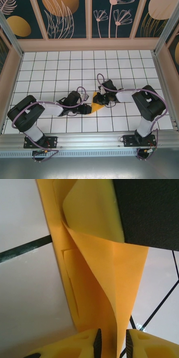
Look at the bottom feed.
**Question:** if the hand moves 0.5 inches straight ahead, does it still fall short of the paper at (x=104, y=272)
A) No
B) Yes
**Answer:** B

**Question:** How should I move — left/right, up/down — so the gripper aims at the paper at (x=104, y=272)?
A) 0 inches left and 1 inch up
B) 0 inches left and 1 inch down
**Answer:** A

